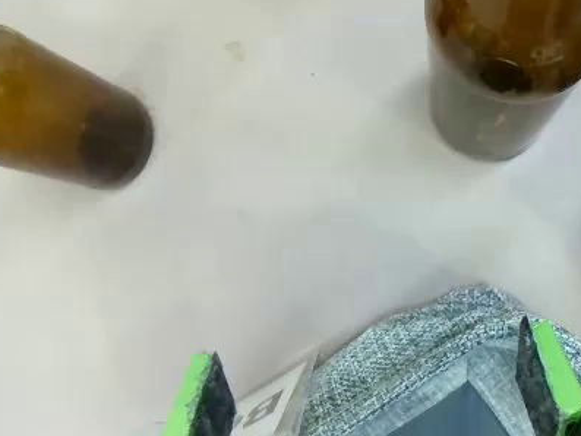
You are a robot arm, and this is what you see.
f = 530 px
Prompt: Along the viewing direction, how far away is the point at [253, 211]?
Response: 25.7 cm.

Prompt: How far back from the lens is the point at [308, 369]?
Response: The depth is 22.9 cm.

Prompt: Where along the depth axis is the point at [473, 429], counting from the camera?
Response: I'd say 21.4 cm.

Prompt: The point at [98, 208] farther than the point at [84, 113] by?
Response: Depth difference is 6.1 cm.

